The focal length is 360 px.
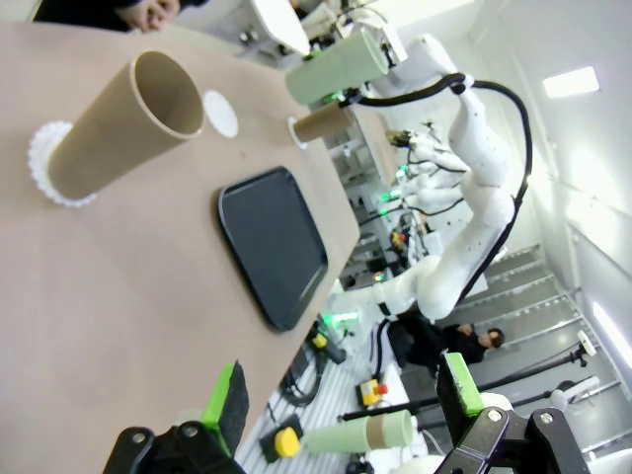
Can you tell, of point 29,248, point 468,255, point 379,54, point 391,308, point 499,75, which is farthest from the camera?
point 499,75

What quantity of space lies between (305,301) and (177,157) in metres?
0.36

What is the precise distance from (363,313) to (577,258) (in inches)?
162.71

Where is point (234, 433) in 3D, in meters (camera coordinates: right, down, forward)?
(-0.027, 0.064, 0.108)

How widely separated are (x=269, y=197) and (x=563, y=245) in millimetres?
4703

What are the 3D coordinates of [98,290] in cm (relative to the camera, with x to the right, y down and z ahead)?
(-21.5, 4.8, 30.8)

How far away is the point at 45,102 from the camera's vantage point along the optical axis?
287mm

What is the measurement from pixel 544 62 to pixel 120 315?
13.271 ft

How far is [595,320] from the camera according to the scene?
3363 mm

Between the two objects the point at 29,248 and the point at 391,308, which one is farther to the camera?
the point at 391,308

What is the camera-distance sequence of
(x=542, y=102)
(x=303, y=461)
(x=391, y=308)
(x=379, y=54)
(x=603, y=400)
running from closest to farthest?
(x=379, y=54) → (x=303, y=461) → (x=391, y=308) → (x=603, y=400) → (x=542, y=102)

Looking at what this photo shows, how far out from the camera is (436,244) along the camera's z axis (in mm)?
2682

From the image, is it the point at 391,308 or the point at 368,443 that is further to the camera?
the point at 391,308

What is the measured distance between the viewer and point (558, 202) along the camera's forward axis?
378.4 cm

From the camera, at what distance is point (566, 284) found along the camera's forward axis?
418.5 cm

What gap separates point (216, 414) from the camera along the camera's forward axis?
0.329 ft

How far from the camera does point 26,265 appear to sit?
9.45 inches

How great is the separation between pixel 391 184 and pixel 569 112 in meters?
2.20

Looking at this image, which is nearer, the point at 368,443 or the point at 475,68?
the point at 368,443

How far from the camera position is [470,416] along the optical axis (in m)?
0.09

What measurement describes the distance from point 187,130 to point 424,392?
3428 millimetres

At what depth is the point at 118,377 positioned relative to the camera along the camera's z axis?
0.30 meters

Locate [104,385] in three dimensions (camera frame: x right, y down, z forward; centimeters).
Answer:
(-19.8, 13.4, 27.7)
